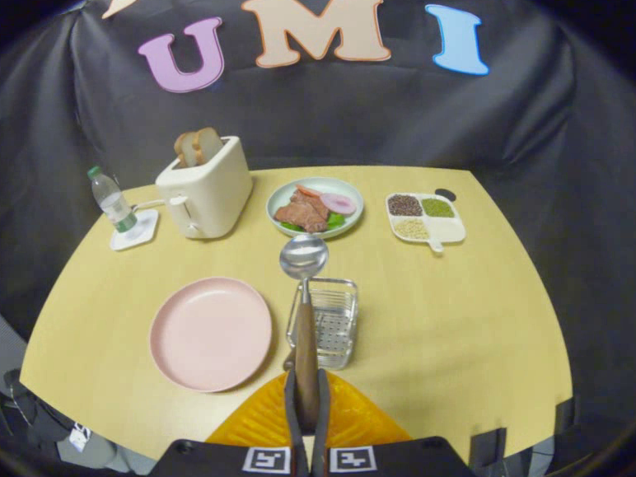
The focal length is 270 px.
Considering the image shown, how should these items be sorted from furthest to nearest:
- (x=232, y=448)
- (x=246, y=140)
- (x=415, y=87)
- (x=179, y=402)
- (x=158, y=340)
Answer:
(x=246, y=140) > (x=415, y=87) > (x=158, y=340) > (x=179, y=402) > (x=232, y=448)

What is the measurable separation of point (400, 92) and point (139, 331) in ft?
2.93

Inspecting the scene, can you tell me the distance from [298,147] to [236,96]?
0.27 m

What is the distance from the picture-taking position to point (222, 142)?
0.56 meters

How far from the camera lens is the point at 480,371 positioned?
29.8cm

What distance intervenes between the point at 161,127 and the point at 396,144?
0.75 meters

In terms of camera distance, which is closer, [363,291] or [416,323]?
[416,323]

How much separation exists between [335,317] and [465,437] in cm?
28.6

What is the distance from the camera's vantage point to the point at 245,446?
0.203ft

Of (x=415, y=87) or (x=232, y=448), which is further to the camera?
(x=415, y=87)

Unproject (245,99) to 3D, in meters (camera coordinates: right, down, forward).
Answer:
(-0.201, -0.471, 0.665)

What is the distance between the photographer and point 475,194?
0.64 metres

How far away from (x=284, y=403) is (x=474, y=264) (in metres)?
0.48

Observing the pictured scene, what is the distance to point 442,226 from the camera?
51.6 cm

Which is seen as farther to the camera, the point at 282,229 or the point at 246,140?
the point at 246,140

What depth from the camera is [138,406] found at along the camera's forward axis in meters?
0.27

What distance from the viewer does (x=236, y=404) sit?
0.942ft

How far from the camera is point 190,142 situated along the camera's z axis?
0.48 m

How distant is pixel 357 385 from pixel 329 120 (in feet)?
2.44

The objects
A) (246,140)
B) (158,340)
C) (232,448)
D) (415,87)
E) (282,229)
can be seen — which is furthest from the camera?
(246,140)

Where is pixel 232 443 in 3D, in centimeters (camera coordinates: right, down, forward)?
(-2.9, 8.0, 6.2)

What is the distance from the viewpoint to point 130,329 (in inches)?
15.00

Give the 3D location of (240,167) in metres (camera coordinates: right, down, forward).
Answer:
(-0.174, -0.191, 0.586)
